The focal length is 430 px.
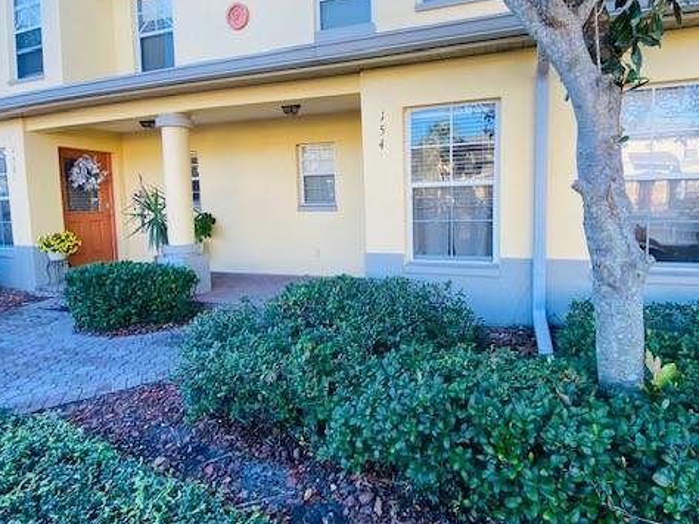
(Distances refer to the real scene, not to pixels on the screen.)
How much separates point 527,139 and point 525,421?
347 centimetres

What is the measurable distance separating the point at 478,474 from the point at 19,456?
8.92 feet

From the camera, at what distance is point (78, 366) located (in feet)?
15.8

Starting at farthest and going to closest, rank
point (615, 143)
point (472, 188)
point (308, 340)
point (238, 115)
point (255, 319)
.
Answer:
point (238, 115), point (472, 188), point (255, 319), point (308, 340), point (615, 143)

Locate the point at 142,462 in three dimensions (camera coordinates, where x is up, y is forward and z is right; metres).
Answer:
(-1.23, 2.92, -1.27)

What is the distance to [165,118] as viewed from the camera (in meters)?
6.74

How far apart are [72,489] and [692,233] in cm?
556

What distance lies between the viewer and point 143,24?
8.28 metres

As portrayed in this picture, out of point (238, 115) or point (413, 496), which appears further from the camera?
point (238, 115)

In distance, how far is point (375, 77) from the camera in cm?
512

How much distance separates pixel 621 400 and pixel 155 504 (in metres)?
2.31

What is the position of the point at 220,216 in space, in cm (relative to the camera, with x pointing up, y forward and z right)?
(93, 869, -250)

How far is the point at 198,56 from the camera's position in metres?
7.65

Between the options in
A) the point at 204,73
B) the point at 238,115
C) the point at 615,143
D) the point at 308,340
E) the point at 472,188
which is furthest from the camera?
the point at 238,115

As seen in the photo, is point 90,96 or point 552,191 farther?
point 90,96

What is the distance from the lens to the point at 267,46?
708cm

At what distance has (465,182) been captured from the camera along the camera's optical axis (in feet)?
16.4

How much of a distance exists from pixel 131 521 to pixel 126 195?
28.8 feet

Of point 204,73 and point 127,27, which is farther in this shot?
point 127,27

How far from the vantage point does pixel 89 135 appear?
8852mm

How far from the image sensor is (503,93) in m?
4.51

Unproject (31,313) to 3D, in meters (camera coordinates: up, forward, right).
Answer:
(-0.74, 7.08, -4.76)

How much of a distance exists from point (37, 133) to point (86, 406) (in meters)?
6.49
